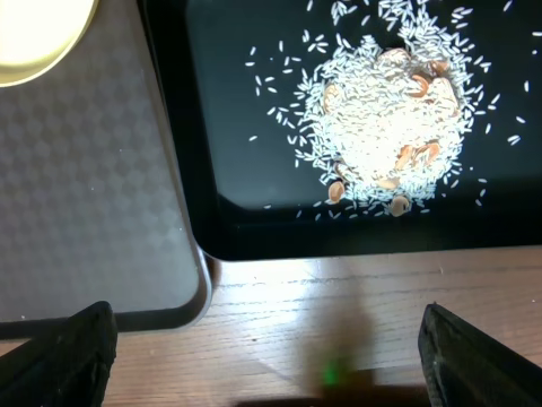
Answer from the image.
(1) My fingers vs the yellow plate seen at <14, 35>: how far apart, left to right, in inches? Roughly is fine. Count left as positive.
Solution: +7
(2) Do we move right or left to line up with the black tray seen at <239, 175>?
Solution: left
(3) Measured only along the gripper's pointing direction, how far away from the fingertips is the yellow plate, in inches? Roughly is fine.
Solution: 8
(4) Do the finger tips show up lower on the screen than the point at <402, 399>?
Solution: no
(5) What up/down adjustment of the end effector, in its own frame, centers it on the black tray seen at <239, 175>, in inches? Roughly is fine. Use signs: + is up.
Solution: -1
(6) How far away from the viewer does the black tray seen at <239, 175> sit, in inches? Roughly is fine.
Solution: 11
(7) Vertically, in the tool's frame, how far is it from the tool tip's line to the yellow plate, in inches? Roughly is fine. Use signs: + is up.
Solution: +3
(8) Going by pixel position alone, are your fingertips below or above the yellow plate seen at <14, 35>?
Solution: below
